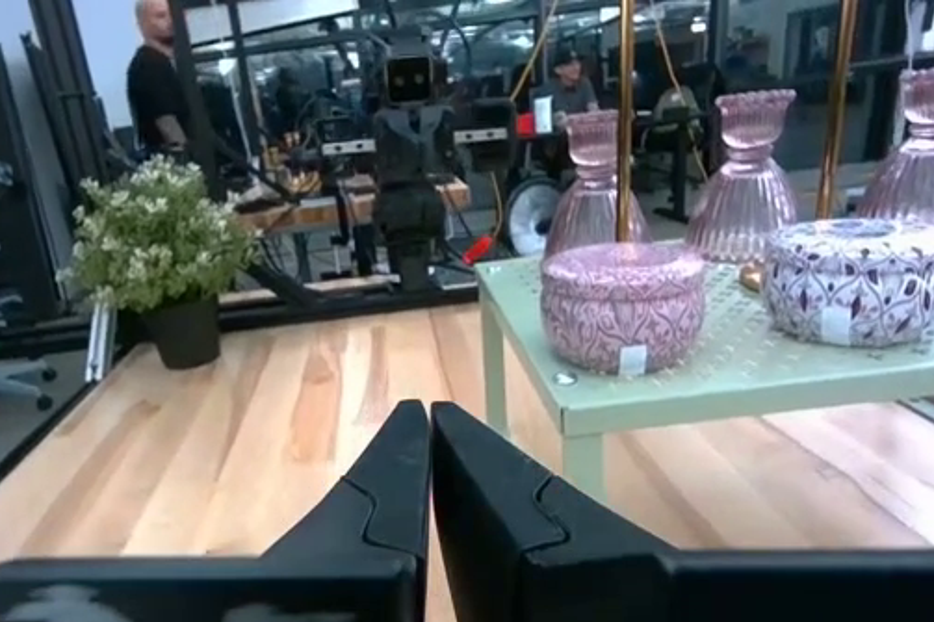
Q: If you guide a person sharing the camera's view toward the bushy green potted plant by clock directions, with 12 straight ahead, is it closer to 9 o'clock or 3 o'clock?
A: 9 o'clock
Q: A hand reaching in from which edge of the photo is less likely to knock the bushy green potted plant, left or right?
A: right
